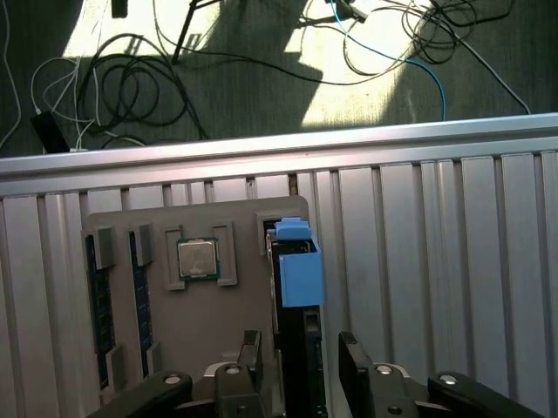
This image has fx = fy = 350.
- Please tell me the depth of the spot at pixel 402,60 as seen from the camera.
- I'd say 115.3 centimeters.
- Is the spot at pixel 266,266 further back in the scene than the spot at pixel 136,402? (Y/N)
- Y
- Depth to the spot at pixel 186,97, please.
- 114.8 centimeters from the camera.
- What's the z-distance of the spot at pixel 172,391 from the camera?
- Approximately 9.5 centimeters.
- what is distance of the spot at pixel 495,231 to the camera
- Around 33.1 centimeters.
- what depth is the spot at pixel 241,261 at
- It's 31.7 centimeters away.
- how far away is the spot at pixel 172,391 from the spot at pixel 241,261
- Estimated: 22.2 centimeters.
